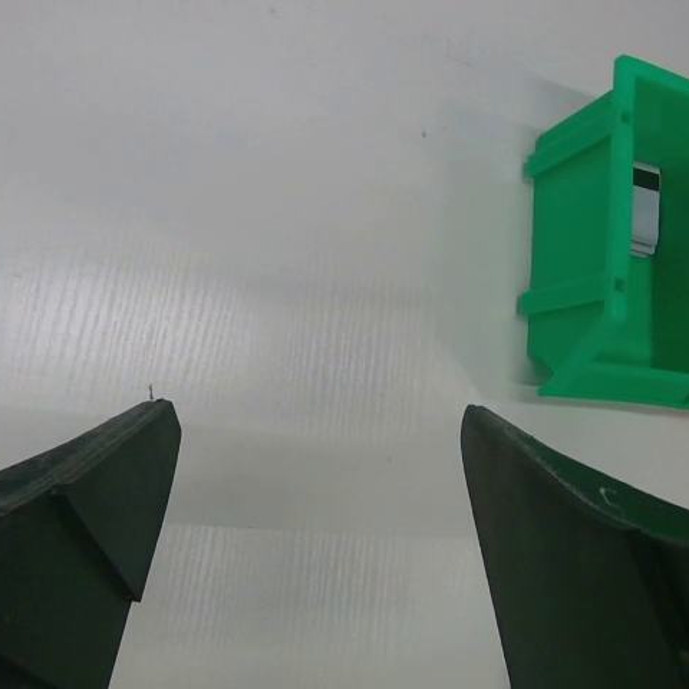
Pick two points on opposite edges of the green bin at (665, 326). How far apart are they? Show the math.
True span ~ 18.4 cm
Edges: (645, 402), (660, 69)
Apparent span = sqrt((660 - 645)**2 + (402 - 69)**2) = 333 px
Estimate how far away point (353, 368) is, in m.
0.311
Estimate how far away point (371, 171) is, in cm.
32.4
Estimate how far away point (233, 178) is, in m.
0.298
